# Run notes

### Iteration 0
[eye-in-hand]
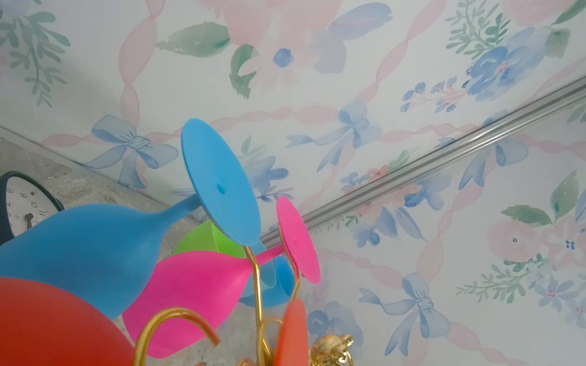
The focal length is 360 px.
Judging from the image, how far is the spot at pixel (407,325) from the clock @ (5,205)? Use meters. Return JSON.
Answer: {"result_m": 0.774}
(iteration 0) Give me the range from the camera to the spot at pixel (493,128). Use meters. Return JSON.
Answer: {"result_m": 0.872}

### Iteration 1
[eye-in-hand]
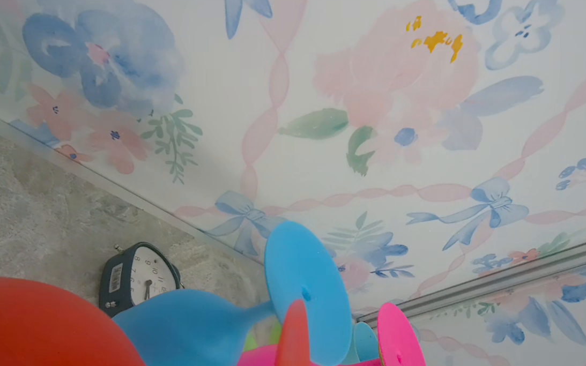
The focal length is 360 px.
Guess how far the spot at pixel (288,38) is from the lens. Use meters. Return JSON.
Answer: {"result_m": 0.403}
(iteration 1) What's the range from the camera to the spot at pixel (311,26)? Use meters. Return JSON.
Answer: {"result_m": 0.398}

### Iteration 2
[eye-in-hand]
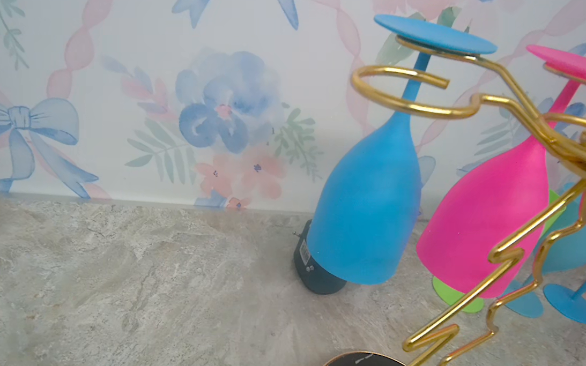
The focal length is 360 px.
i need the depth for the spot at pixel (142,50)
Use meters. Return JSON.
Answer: {"result_m": 0.475}

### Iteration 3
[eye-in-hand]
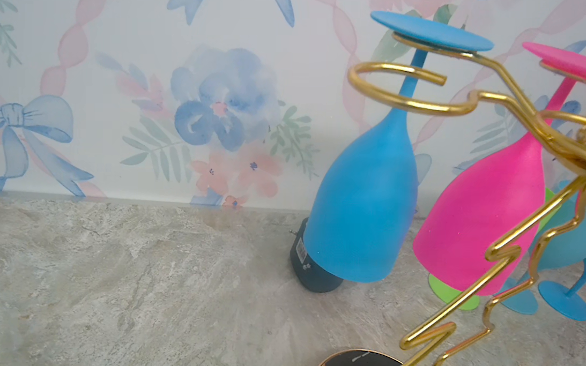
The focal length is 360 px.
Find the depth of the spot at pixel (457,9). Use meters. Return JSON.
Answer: {"result_m": 0.547}
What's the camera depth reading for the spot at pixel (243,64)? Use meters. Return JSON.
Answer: {"result_m": 0.512}

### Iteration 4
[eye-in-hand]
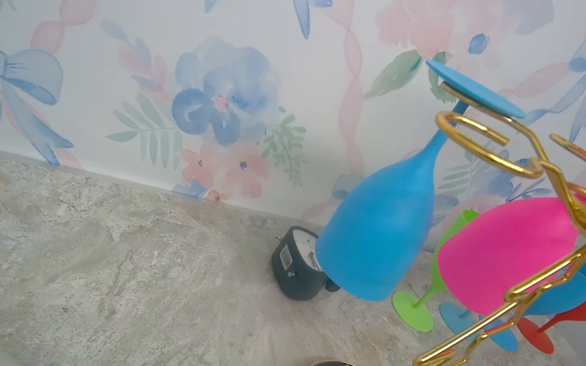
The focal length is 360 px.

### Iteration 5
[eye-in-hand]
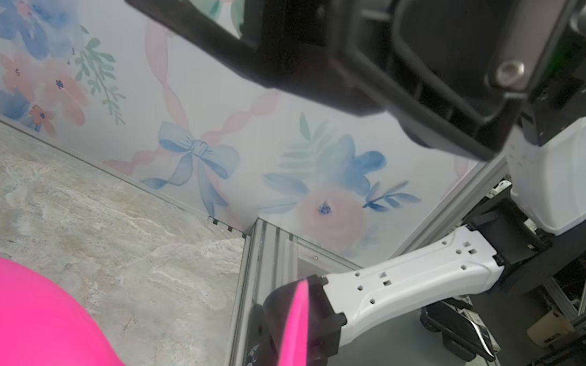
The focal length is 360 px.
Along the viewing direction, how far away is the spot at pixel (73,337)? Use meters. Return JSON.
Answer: {"result_m": 0.097}
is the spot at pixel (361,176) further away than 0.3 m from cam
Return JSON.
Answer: {"result": true}
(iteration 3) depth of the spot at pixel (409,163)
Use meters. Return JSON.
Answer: {"result_m": 0.274}
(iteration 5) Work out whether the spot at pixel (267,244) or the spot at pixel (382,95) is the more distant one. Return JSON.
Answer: {"result": "spot at pixel (267,244)"}
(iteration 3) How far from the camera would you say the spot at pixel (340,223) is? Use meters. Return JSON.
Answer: {"result_m": 0.281}
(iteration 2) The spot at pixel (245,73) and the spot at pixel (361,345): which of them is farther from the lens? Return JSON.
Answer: {"result": "spot at pixel (245,73)"}
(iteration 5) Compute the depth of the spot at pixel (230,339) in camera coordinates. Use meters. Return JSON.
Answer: {"result_m": 0.457}
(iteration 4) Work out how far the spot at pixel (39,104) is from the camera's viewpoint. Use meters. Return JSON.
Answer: {"result_m": 0.463}
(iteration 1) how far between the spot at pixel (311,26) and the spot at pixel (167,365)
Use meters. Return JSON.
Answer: {"result_m": 0.330}
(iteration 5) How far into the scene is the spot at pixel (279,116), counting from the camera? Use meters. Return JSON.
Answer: {"result_m": 0.610}
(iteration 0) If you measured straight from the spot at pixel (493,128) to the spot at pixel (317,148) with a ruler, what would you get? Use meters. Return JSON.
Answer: {"result_m": 0.418}
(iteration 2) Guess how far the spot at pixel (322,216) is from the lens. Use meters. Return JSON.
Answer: {"result_m": 0.299}
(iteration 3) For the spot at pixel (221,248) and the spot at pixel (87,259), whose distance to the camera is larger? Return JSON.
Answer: {"result": "spot at pixel (221,248)"}
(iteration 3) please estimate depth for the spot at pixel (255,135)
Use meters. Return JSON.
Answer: {"result_m": 0.564}
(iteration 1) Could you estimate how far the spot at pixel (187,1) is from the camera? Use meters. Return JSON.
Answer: {"result_m": 0.366}
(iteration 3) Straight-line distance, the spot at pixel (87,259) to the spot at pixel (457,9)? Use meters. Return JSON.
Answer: {"result_m": 0.574}
